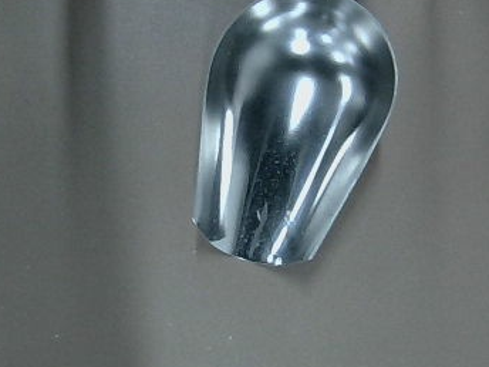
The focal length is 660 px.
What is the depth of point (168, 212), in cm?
38.2
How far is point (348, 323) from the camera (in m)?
0.38
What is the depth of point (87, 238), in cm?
38.4
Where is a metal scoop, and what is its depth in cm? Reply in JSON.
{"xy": [302, 76], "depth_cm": 34.4}
